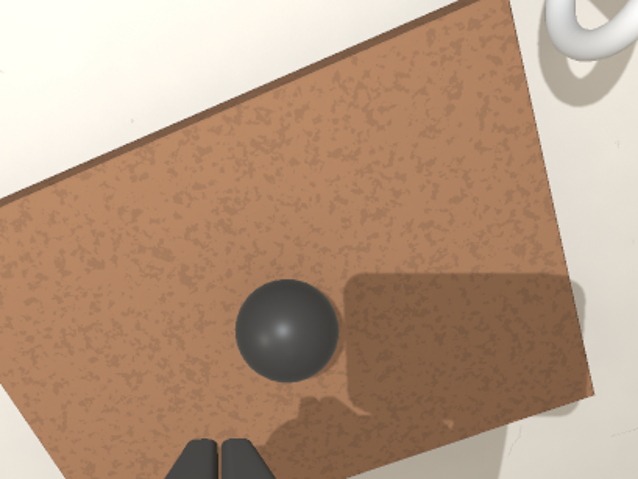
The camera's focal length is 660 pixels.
What movement along the gripper's own three axes takes its tips to the box at (256, 197)?
Right by 0.6 inches, up by 0.2 inches, forward by 6.1 inches.
Which direction, left or right, aligns the end effector with the ball at (287, 331)?
Right.
How far is pixel (370, 89) from me, looking through this camera?
About 10.0 inches.
How far to the side of the end effector does pixel (370, 89) lie?
Right by 2.3 inches.
